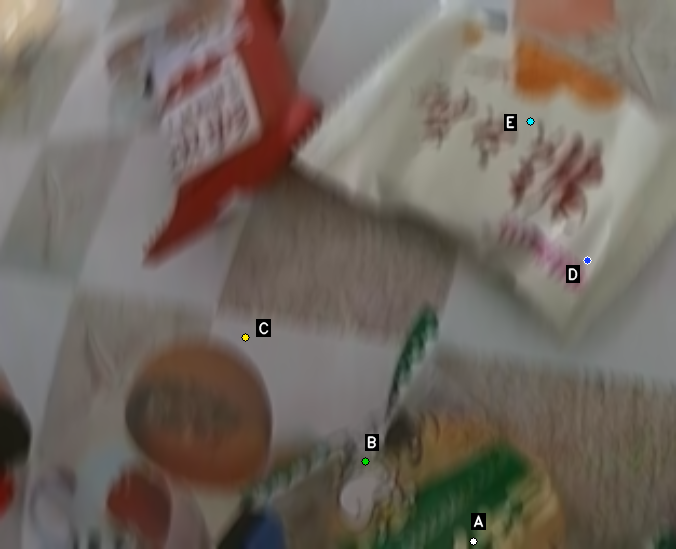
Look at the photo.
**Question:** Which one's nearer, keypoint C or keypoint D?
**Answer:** keypoint D

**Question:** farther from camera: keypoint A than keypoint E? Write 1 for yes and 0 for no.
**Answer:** 0

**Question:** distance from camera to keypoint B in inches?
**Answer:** 4.4 inches

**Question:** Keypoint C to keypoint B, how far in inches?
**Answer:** 2.4 inches

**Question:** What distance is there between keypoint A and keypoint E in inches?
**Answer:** 3.6 inches

